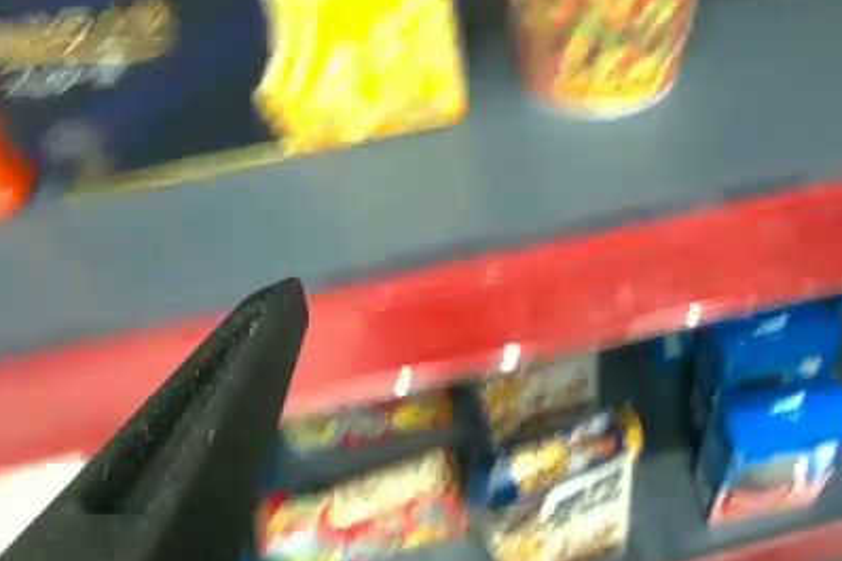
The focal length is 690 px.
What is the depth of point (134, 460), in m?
0.081
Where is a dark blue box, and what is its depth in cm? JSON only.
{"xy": [206, 62], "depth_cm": 23.4}
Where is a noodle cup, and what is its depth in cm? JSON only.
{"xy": [608, 32], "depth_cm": 24.5}
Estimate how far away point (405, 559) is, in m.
0.598
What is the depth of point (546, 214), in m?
0.245
